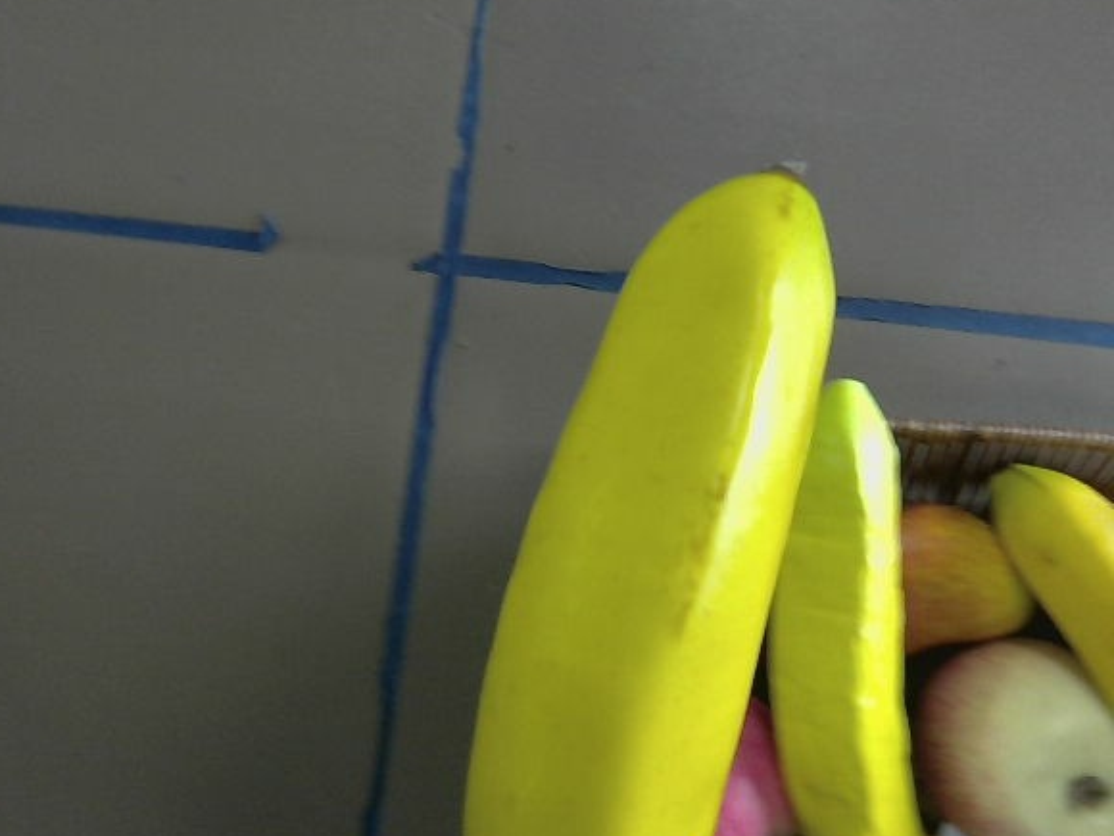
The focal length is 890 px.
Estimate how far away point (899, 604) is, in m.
0.289
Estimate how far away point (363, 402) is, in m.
0.421
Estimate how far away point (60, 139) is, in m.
0.458
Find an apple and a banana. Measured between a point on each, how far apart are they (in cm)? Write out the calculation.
Apple: at (967, 596), depth ≈ 31.8 cm
Banana: at (625, 648), depth ≈ 13.4 cm
Offset across the image ≈ 15.1 cm
Depth offset = 31.8 - 13.4 = 18.4 cm
Total distance = sqrt(offset across the image^2 + depth offset^2) = sqrt(15.1^2 + 18.4^2) = 23.8 cm
